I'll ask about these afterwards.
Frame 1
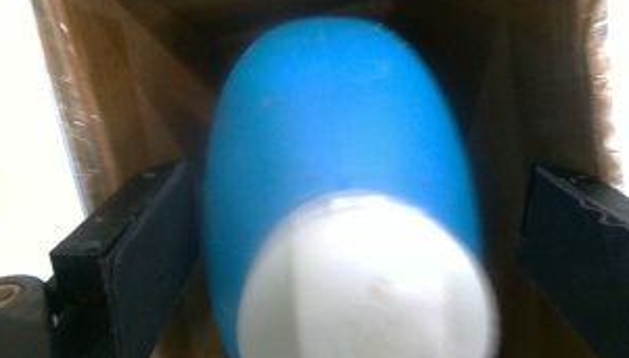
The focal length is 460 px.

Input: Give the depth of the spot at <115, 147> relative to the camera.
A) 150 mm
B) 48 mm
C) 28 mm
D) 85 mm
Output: D) 85 mm
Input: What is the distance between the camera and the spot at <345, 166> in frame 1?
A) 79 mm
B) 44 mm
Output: A) 79 mm
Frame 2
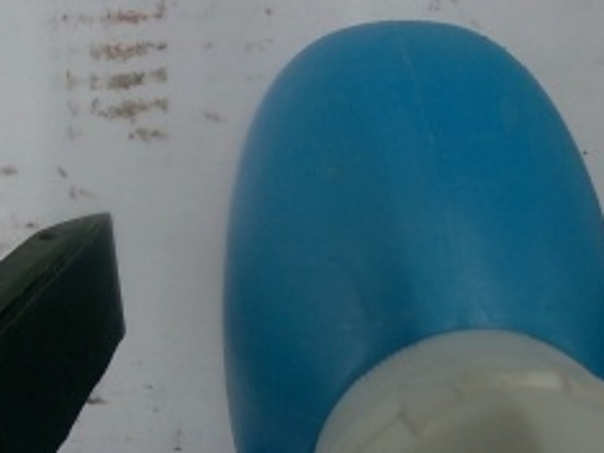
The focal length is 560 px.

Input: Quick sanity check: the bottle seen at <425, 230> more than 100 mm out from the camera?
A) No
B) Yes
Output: A) No
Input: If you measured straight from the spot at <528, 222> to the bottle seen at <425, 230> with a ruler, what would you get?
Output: 12 mm
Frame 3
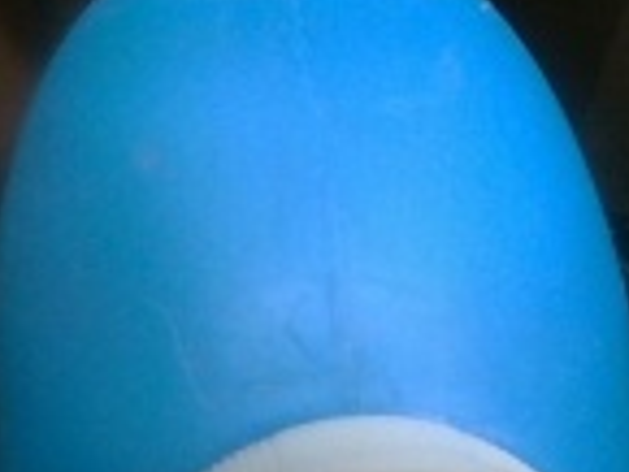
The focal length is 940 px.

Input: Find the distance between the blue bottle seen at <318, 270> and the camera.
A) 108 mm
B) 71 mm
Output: B) 71 mm
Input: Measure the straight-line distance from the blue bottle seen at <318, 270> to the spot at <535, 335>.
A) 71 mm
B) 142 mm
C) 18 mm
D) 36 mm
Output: C) 18 mm
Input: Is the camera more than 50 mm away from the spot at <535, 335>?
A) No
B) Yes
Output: B) Yes
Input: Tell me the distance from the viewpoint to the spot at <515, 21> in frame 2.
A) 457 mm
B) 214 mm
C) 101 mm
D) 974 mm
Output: B) 214 mm
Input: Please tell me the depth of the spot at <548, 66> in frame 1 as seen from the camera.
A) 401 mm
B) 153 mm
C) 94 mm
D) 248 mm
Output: C) 94 mm
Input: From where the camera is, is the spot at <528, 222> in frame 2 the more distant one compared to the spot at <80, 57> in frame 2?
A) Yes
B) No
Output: B) No
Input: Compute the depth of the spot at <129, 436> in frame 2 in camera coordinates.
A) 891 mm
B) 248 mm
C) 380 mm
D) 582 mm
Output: B) 248 mm
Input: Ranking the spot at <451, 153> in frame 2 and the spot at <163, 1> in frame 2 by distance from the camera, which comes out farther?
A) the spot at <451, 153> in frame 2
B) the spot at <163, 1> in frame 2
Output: B) the spot at <163, 1> in frame 2
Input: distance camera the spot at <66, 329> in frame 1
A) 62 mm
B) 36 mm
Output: A) 62 mm
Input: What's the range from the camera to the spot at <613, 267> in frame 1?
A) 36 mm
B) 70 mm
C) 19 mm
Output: B) 70 mm
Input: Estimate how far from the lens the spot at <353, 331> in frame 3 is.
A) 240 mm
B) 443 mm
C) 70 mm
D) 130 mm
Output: C) 70 mm
